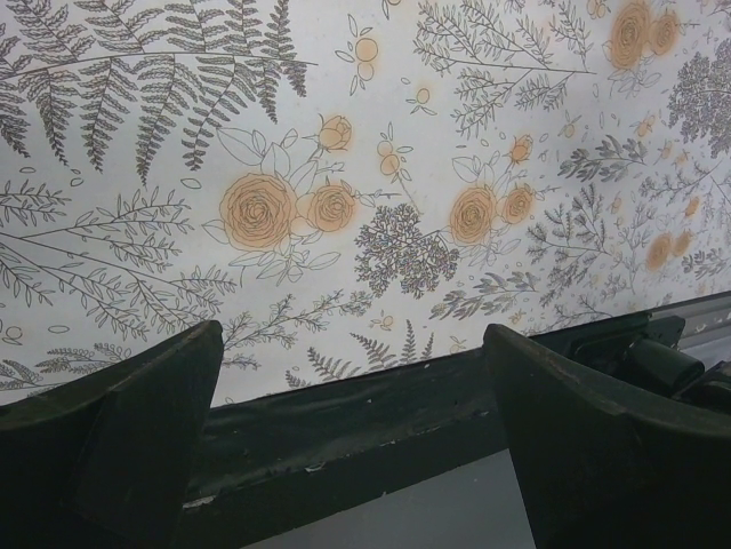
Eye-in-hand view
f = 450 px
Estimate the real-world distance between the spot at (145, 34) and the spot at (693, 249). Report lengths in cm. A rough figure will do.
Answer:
54 centimetres
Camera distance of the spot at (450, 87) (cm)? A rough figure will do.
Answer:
26 centimetres
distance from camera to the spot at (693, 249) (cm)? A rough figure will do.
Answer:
47 centimetres
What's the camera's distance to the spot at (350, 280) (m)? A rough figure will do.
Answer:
0.27 metres
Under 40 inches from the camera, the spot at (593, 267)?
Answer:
Yes
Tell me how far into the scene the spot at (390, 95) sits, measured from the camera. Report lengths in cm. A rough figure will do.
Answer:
24 centimetres
